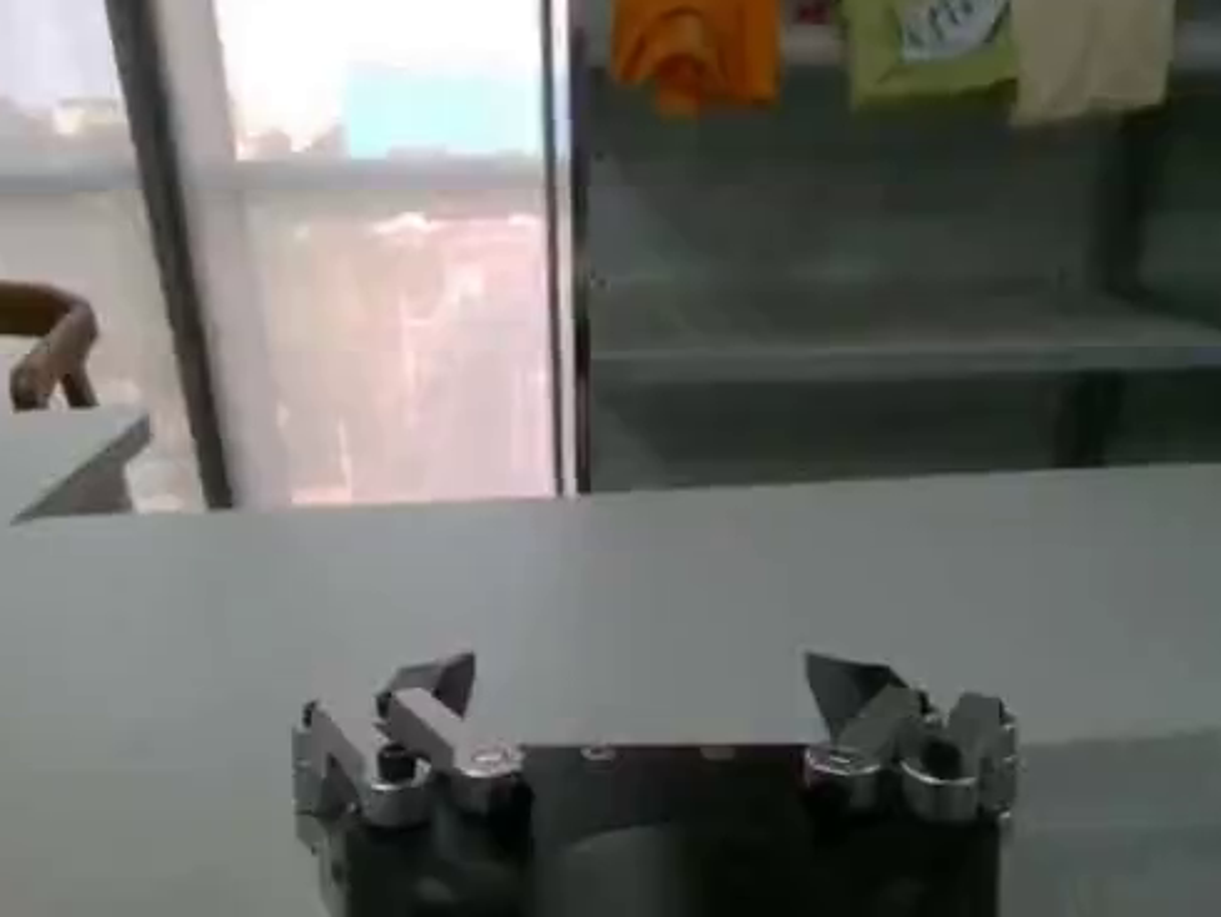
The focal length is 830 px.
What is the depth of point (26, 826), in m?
0.26
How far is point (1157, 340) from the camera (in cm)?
108.4
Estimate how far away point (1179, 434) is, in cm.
134.2
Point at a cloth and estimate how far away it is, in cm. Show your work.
Pixel: (693, 46)
Opposite edges: (614, 58), (778, 58)
Apparent size = 778 - 614 = 164 px
Real size ≈ 18.0 cm
Depth = focal length · real size / apparent size = 830 · 18.0 / 164 = 91.1 cm
